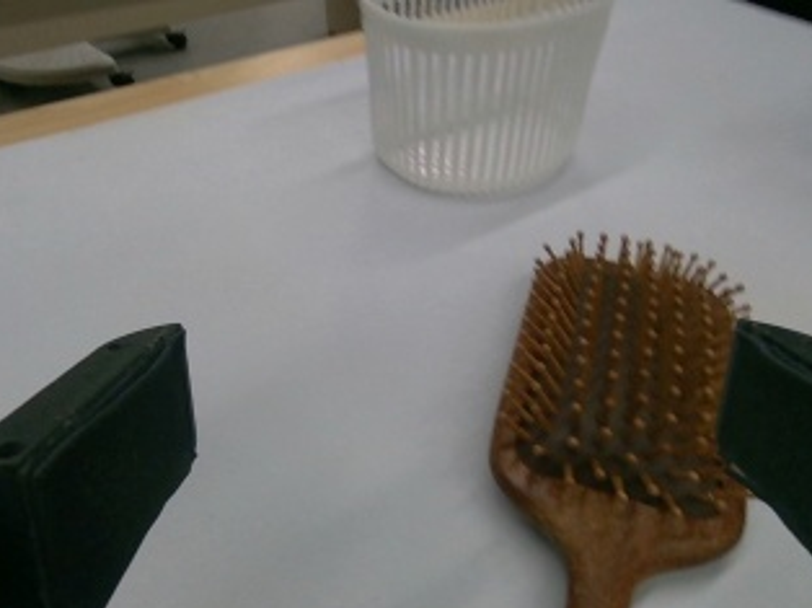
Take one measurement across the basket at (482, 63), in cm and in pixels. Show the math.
Physical size ≈ 11.4 cm
Opposite edges: (371, 97), (585, 97)
Size in the image = 585 − 371 = 214 px
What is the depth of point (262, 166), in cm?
33.7
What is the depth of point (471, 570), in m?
0.17
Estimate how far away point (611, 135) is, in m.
0.36
